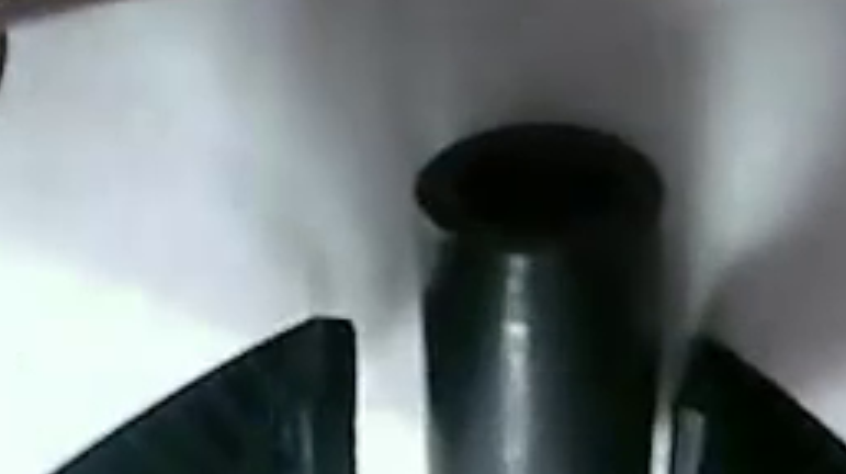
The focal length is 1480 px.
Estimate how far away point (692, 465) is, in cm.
12.1
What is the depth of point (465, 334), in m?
0.117
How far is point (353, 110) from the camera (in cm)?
11.9
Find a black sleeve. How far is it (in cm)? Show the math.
Location: (544, 360)
Edge pixels: (426, 368), (660, 368)
Size in the image = 660 − 426 = 234 px
True size ≈ 1.9 cm
Depth = focal length × true size ÷ size in the image = 1480 × 1.9 ÷ 234 = 12.0 cm
